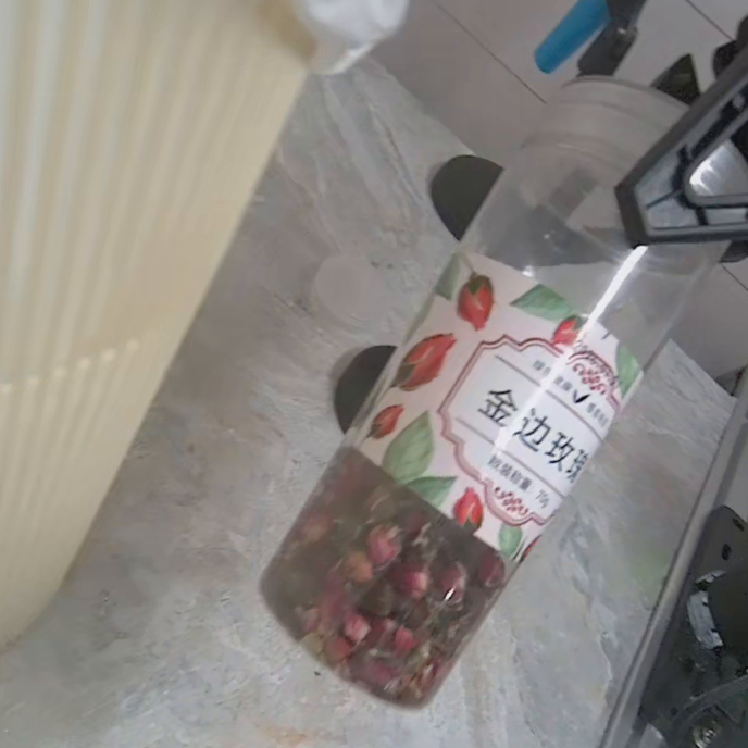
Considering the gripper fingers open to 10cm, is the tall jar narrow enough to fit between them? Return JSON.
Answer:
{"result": true}
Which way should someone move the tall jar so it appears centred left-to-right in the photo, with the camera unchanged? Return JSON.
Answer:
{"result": "left"}
